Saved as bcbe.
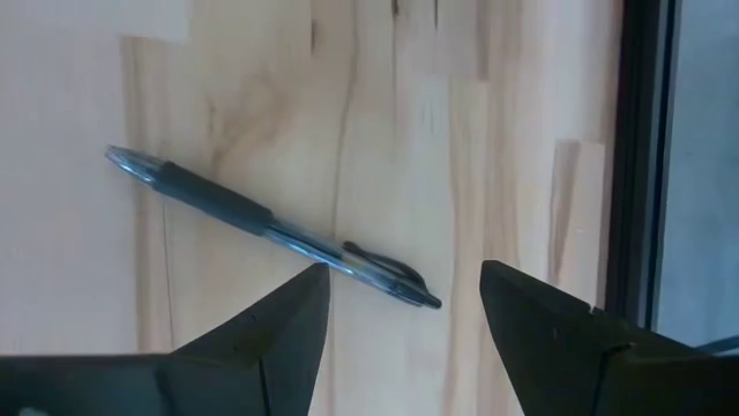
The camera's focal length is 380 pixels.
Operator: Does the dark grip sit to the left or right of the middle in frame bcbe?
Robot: left
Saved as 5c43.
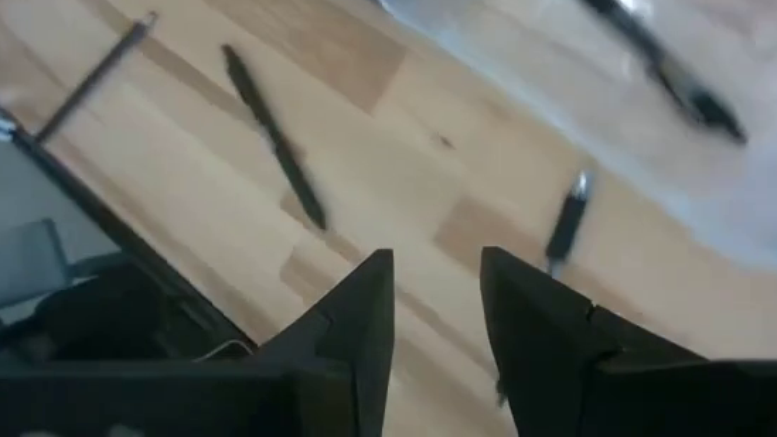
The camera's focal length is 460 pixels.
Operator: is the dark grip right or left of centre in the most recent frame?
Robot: right
